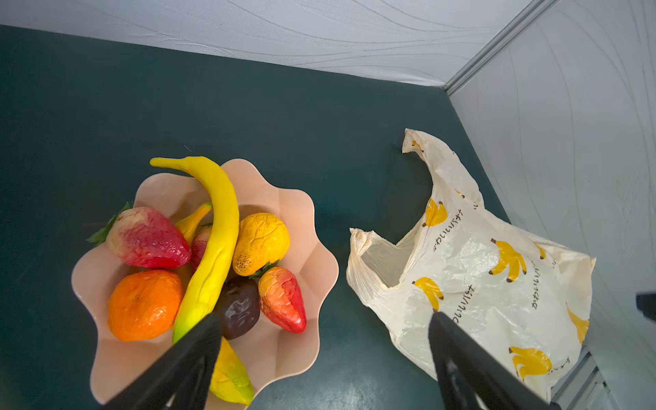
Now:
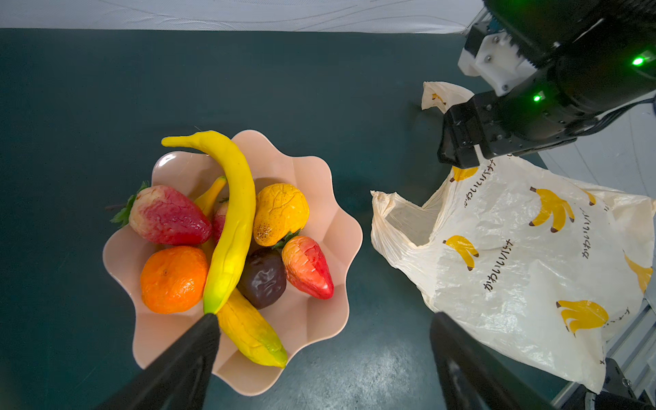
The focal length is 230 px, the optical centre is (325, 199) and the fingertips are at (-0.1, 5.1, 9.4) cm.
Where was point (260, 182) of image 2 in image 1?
[244, 209]
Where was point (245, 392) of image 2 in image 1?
out of view
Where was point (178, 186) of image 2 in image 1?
[161, 206]
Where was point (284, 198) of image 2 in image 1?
[267, 229]
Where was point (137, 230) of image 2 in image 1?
[113, 251]
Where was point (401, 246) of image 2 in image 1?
[374, 286]
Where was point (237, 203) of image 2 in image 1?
[220, 230]
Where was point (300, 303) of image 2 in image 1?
[271, 335]
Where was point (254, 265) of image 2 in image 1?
[229, 295]
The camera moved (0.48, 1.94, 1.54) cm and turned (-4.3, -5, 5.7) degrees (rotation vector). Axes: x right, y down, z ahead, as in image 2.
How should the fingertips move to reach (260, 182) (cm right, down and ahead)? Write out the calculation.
In image 1: (244, 209)
Lens distortion: small, but non-square pixels can throw off triangulation
Estimated depth ~ 30.8 cm
Right of the camera = (x - centre x) * depth / focal length = (260 - 325) * 30.8 / 230 = -8.7 cm
Down from the camera = (y - centre y) * depth / focal length = (182 - 199) * 30.8 / 230 = -2.3 cm
From the fingertips = (right, down, depth) - fingertips = (-8.7, -2.3, 30.8) - (-0.1, 5.1, 9.4) = (-8.6, -7.4, 21.4) cm
If I closed now, would that point be between the fingertips? no
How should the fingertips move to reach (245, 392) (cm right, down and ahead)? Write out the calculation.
In image 1: out of view, so can't triangulate
Estimated depth ~ 20.0 cm
Right of the camera ~ -6.9 cm
Down from the camera ~ 15.7 cm
From the fingertips = (right, down, depth) - fingertips = (-6.9, 15.7, 20.0) - (-0.1, 5.1, 9.4) = (-6.8, 10.6, 10.6) cm
If I closed now, would that point be between the fingertips? no
